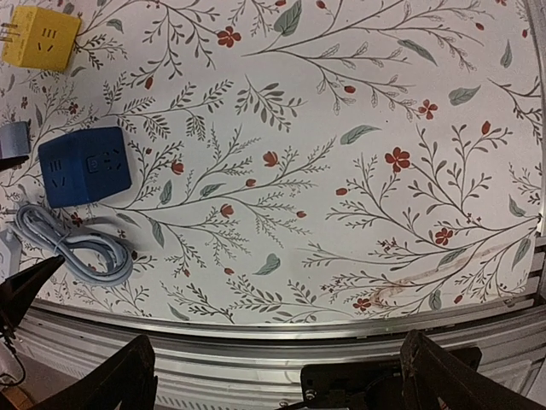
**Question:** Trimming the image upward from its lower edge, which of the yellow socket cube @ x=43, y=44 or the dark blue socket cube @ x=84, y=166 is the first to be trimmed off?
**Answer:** The dark blue socket cube

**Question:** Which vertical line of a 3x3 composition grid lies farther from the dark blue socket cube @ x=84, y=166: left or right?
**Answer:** Right

